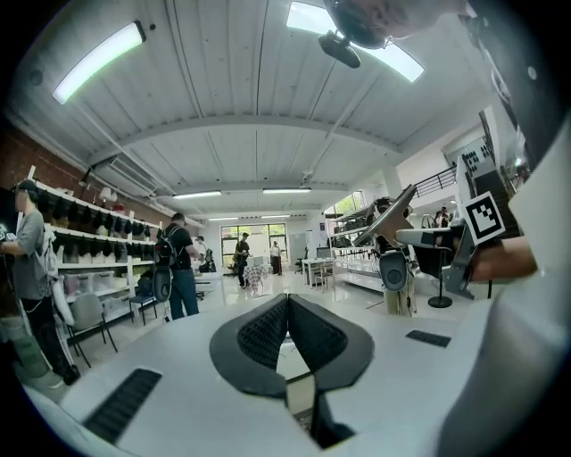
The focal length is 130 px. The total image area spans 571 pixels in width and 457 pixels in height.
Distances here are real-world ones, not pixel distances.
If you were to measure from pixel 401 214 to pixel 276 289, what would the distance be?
3787mm

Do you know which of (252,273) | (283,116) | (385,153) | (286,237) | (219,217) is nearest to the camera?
(283,116)

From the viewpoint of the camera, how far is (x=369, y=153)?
2.322 m

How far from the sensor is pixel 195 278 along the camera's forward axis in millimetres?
1841

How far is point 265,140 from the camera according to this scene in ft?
6.359

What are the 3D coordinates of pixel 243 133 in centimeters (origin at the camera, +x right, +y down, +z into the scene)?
(-63.2, -141.9, 172.2)

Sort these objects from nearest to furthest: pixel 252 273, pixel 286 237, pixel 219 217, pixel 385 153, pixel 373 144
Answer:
pixel 373 144 → pixel 385 153 → pixel 252 273 → pixel 219 217 → pixel 286 237

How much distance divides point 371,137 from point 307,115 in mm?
1185

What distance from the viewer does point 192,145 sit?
1.725 metres

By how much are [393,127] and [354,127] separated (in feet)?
2.409

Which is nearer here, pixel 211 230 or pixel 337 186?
pixel 337 186

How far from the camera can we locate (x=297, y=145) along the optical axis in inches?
83.85

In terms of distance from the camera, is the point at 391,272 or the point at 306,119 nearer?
the point at 391,272

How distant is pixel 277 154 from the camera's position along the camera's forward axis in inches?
91.55

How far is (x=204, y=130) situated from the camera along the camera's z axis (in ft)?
4.402

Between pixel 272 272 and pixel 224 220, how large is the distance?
287.9cm

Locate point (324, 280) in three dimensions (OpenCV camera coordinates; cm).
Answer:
(113.2, 153.8, 367.4)

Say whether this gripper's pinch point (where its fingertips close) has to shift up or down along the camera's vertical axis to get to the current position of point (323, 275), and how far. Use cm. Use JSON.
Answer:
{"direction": "down", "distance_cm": 113.2}

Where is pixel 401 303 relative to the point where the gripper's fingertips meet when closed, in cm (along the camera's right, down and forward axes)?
(147.2, 92.1, 115.4)

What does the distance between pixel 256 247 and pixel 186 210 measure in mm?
2978

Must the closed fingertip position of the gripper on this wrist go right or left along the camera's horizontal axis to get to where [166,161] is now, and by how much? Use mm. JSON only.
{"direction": "left", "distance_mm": 2215}

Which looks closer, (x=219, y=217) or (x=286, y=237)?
(x=219, y=217)

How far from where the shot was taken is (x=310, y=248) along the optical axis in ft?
17.461

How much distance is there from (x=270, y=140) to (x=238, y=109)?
0.735m

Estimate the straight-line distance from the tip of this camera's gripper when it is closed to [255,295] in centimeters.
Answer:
352.4

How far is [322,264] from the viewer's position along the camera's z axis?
358.3cm

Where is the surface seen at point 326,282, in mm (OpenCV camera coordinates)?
(1140, 1498, 3443)
